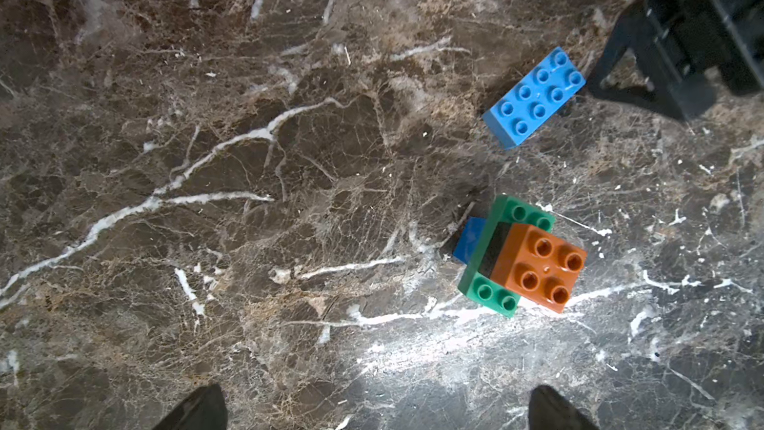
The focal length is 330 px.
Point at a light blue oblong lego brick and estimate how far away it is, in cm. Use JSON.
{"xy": [535, 98], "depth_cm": 22.9}
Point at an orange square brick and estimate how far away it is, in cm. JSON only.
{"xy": [540, 268], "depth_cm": 16.0}
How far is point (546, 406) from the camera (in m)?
0.086
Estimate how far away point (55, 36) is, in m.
0.243
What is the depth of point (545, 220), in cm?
19.5
